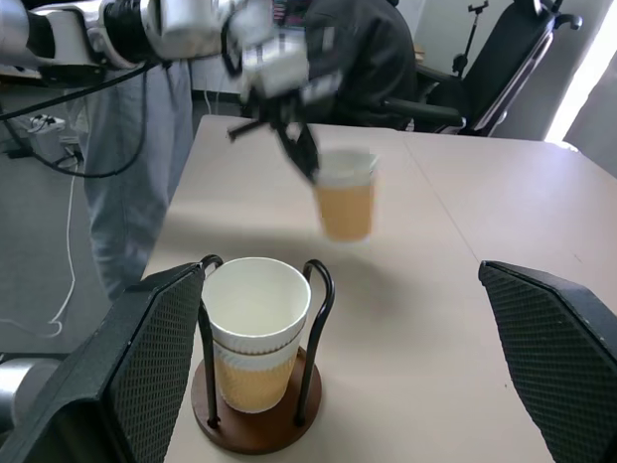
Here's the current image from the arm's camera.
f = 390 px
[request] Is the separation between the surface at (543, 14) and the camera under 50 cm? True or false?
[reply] False
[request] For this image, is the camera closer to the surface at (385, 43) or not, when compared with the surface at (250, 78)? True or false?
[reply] False
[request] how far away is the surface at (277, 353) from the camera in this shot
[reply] Somewhere near 24.5 cm.
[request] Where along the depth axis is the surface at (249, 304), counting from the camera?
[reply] The surface at (249, 304) sits about 28.2 cm away.
